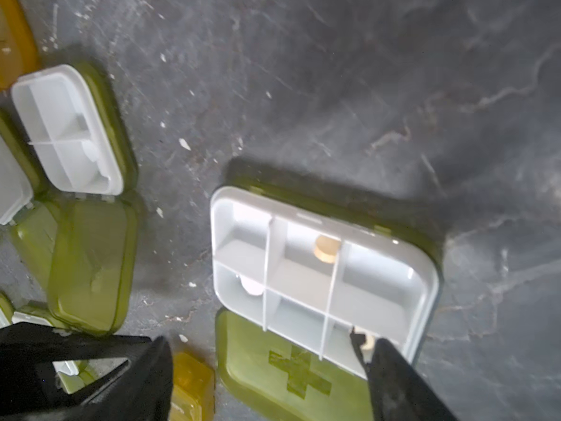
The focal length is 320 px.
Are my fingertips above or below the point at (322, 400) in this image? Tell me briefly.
The fingertips appear above the point at (322, 400) in the image.

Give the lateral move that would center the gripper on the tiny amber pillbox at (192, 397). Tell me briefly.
Maybe 5.7 cm left.

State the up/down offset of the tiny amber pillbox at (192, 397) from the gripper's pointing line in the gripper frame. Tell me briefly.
Estimate: 13.5 cm down.

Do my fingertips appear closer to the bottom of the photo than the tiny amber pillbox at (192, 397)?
No.

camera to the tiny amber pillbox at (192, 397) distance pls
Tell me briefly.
Its depth is about 21.4 cm.

